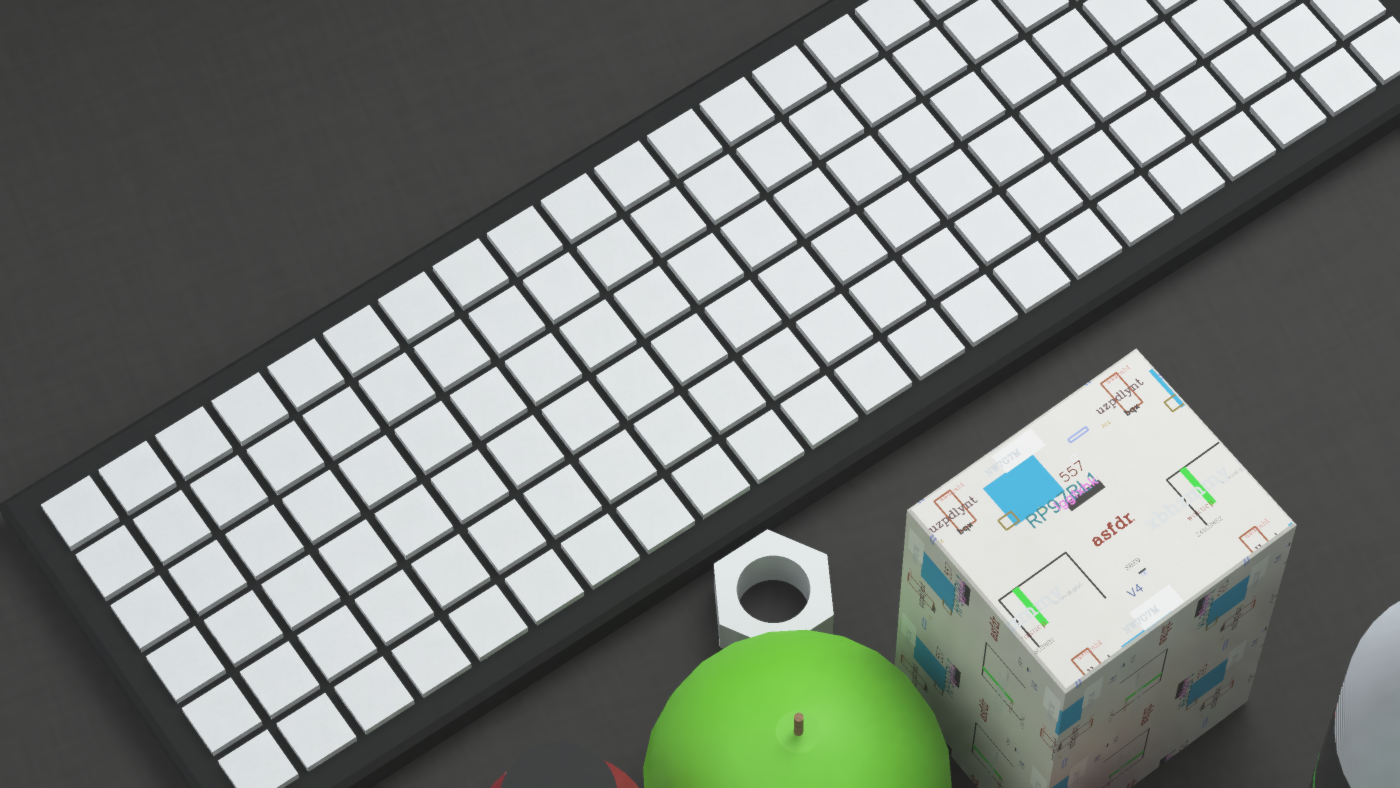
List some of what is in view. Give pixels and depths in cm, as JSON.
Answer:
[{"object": "nut", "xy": [771, 565], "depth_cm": 118.7}]

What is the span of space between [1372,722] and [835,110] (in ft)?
1.01

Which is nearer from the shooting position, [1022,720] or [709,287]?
[1022,720]

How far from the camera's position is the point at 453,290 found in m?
1.22

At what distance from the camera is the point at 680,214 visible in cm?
123.0

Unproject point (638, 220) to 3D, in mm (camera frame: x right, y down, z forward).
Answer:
(-18, -51, 1229)

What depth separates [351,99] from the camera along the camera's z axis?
49.94 inches

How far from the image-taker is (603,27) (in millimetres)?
1279

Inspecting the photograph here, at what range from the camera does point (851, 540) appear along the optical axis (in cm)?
120.2

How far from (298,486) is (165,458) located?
40 millimetres

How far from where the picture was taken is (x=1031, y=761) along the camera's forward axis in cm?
110.9

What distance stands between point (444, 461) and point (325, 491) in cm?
3.5

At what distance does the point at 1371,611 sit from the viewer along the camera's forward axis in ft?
3.90

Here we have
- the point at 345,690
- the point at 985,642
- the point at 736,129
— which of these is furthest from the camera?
the point at 736,129

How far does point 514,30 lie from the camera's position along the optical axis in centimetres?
127.9

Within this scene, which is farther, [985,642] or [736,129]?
[736,129]

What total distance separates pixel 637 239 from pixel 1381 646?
0.978 feet

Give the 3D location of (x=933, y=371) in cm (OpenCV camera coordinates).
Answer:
(6.7, -0.6, 120.9)
